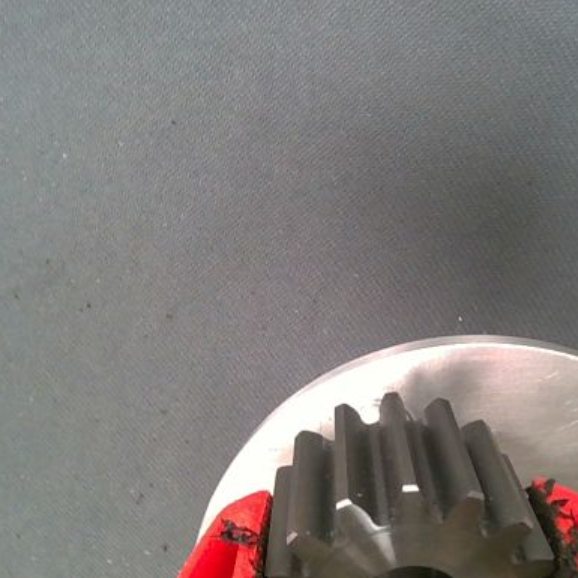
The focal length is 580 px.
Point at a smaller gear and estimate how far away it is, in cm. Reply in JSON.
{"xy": [407, 563], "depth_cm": 7.9}
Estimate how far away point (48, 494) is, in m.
0.15
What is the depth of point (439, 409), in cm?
9.5
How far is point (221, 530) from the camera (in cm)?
8.1
